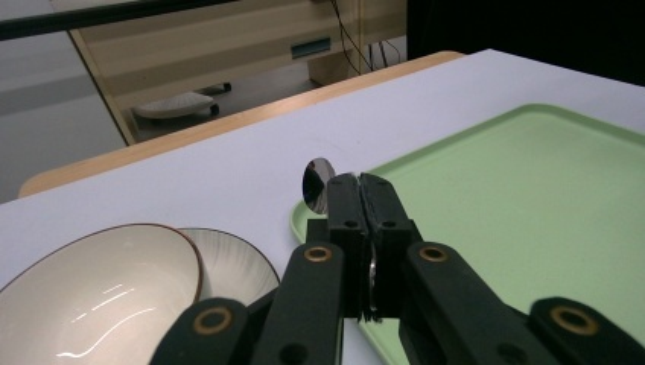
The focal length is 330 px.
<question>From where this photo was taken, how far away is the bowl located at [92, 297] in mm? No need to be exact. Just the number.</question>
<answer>205</answer>
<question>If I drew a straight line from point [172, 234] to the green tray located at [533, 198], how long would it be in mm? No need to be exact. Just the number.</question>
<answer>305</answer>
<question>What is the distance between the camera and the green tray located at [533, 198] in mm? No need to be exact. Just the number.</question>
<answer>303</answer>
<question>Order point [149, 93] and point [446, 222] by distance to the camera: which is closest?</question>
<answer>point [446, 222]</answer>
